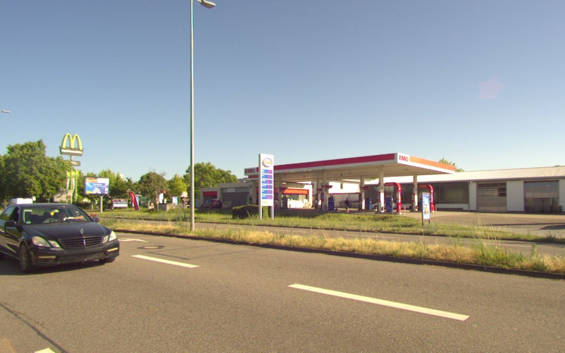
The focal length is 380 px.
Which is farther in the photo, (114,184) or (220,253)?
(114,184)

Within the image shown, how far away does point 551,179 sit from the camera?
46793mm

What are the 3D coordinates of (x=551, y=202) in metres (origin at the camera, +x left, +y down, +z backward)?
(-34.86, 3.24, -47.44)

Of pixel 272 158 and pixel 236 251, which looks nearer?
pixel 236 251

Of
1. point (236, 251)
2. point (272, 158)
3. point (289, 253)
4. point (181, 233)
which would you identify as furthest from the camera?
point (272, 158)

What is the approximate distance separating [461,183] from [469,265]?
51.5 m

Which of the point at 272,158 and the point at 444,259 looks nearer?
the point at 444,259

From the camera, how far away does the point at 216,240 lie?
14148mm

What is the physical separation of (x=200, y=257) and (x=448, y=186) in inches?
2098

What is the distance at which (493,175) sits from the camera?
5520cm

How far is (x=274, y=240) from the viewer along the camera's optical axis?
12503 mm

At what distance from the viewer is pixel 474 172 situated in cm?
6236

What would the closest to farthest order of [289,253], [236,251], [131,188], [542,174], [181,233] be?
1. [289,253]
2. [236,251]
3. [181,233]
4. [542,174]
5. [131,188]

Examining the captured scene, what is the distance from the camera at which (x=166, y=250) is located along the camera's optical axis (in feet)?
39.4

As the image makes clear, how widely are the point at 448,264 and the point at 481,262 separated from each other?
0.67 metres

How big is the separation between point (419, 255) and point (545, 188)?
162ft

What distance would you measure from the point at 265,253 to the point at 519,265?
6402 millimetres

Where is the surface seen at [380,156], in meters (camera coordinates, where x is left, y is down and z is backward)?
(-9.93, -1.96, -38.23)

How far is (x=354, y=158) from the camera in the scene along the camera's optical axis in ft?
132

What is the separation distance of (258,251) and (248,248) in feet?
2.82

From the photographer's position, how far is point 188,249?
1220cm

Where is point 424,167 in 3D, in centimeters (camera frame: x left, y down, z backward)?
(-1559, -94, -4118)

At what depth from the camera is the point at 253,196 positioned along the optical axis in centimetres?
6142
